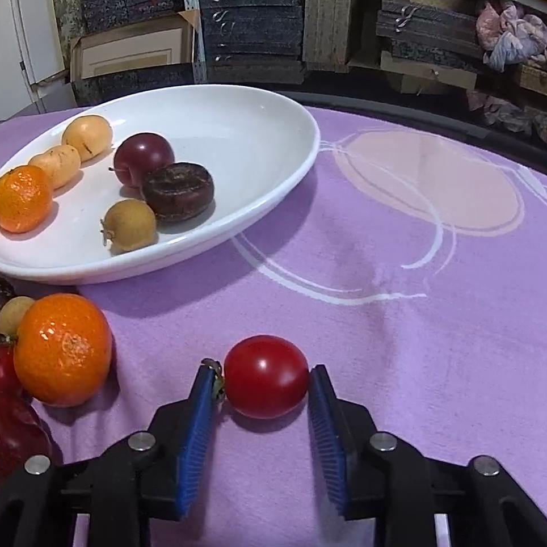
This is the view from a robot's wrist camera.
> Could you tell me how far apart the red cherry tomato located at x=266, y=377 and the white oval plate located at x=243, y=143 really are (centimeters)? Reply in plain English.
Around 20.5cm, point to point.
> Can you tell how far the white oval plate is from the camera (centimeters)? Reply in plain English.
The depth is 25.8cm.
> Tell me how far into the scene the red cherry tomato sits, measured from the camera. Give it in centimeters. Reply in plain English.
About 11.4cm from the camera.
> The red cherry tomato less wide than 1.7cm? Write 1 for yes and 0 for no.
0
